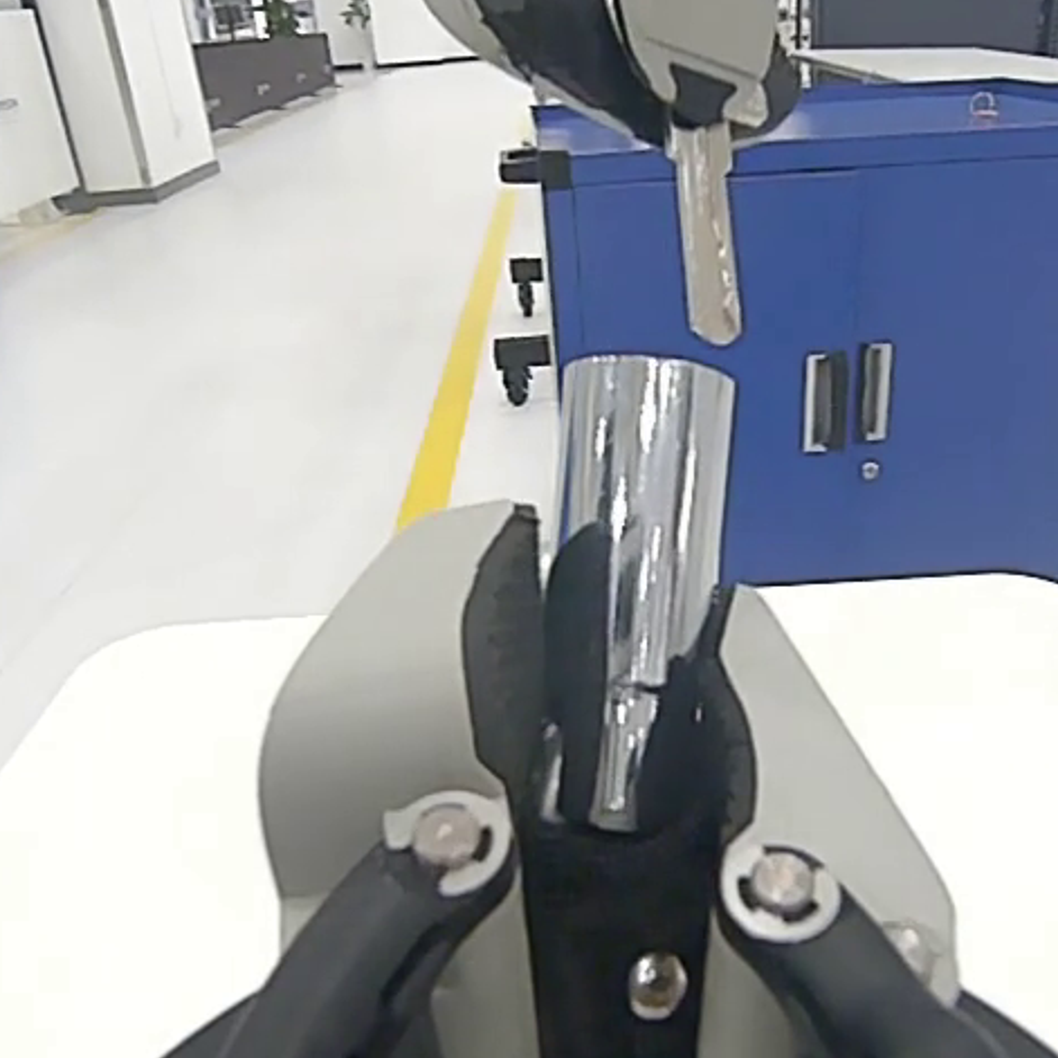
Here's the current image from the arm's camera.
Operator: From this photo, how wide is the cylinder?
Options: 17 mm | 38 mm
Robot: 17 mm
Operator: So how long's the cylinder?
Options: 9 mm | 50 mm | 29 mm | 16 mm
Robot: 50 mm
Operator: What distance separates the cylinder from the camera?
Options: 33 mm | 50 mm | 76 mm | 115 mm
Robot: 115 mm
